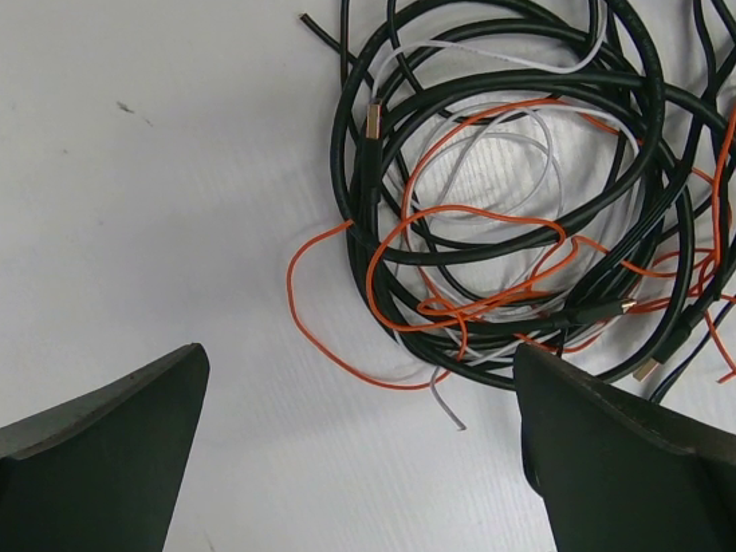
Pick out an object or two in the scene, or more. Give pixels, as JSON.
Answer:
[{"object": "cables", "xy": [522, 194]}]

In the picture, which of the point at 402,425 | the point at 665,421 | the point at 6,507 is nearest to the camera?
the point at 6,507

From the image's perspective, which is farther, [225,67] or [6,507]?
[225,67]

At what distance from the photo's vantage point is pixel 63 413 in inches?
3.65

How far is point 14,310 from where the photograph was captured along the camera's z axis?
23.9 cm

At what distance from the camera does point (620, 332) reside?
24.4 centimetres

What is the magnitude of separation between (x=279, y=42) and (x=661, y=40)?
0.16 meters

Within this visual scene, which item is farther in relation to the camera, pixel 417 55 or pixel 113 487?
pixel 417 55

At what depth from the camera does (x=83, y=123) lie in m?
0.22

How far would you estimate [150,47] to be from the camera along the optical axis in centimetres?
21.8

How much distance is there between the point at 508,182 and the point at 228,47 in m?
0.13

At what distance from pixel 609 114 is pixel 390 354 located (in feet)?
0.45

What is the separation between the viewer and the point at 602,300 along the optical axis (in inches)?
8.69

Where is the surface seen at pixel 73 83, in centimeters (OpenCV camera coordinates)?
(-12.3, -8.0, 22.0)

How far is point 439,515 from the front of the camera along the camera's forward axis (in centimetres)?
26.3

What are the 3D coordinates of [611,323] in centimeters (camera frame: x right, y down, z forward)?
(11.0, 2.1, 23.6)

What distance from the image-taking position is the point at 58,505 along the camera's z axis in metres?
0.08

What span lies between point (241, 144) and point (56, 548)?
0.18 m
